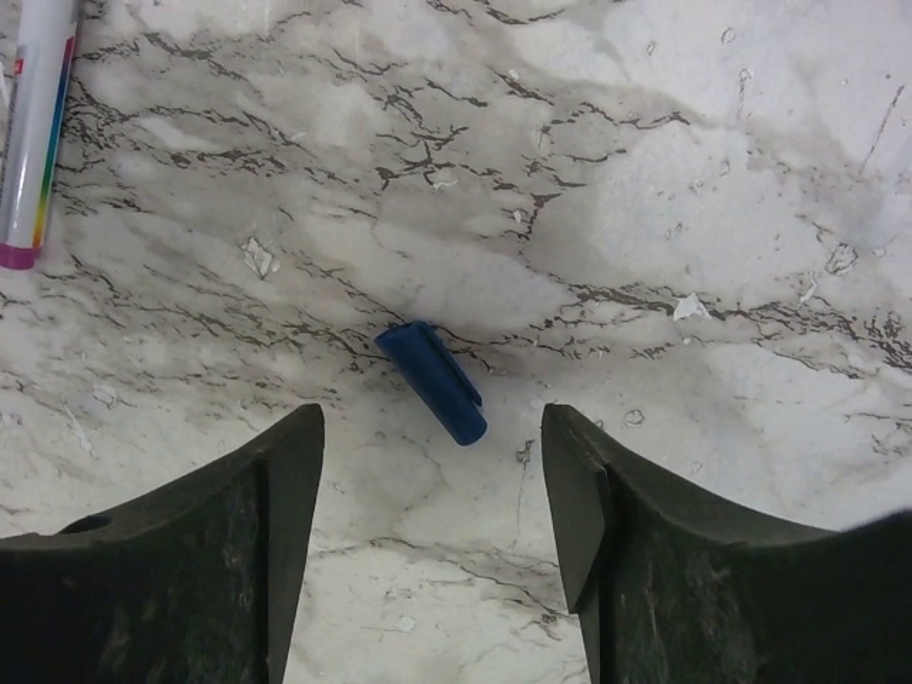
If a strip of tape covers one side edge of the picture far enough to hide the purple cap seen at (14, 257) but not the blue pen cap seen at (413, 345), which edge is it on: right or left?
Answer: left
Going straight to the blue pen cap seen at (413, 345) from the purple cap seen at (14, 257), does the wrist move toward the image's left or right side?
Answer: right
